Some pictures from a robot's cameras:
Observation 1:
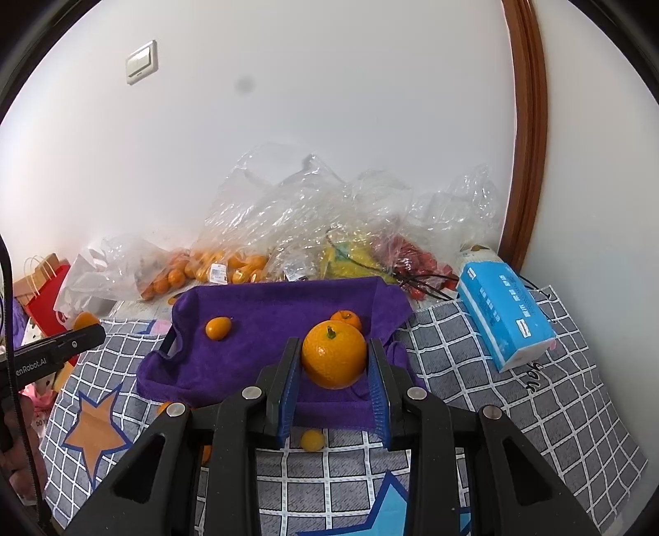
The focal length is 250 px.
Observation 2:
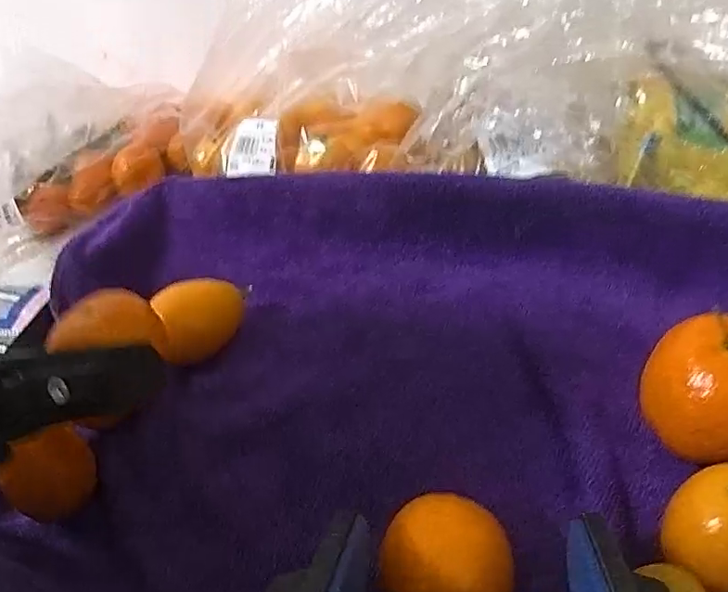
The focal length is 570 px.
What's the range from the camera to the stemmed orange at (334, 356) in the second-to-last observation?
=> The camera is 10.0 centimeters from the stemmed orange at (334, 356) in the second-to-last observation.
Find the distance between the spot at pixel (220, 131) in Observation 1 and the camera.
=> It's 38.7 centimeters away.
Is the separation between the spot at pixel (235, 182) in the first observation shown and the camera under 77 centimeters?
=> Yes.
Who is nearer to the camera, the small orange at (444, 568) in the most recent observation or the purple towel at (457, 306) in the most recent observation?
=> The small orange sits closer.
